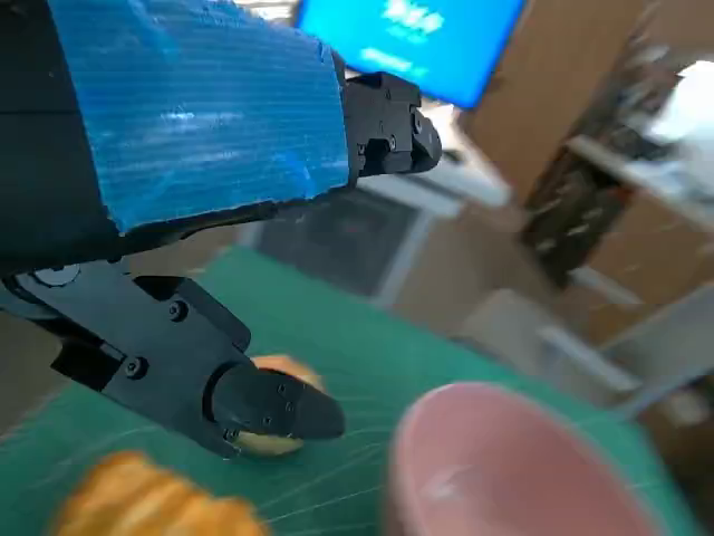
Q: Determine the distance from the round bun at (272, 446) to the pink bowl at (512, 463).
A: Just about 0.194 m.
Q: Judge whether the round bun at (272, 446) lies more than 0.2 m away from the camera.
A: Yep
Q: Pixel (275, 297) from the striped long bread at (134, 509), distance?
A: About 0.300 m, straight-line.
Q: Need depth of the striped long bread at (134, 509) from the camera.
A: That's 0.211 m.
